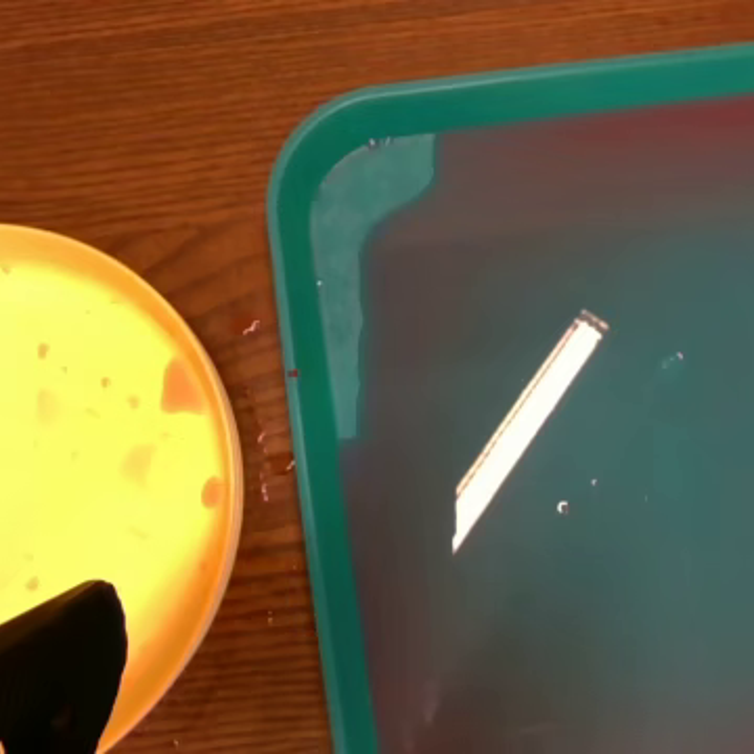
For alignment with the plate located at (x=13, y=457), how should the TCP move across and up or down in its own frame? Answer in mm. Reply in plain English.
Move the gripper 154 millimeters left and 56 millimeters down.
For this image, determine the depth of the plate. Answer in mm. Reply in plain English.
236 millimeters.
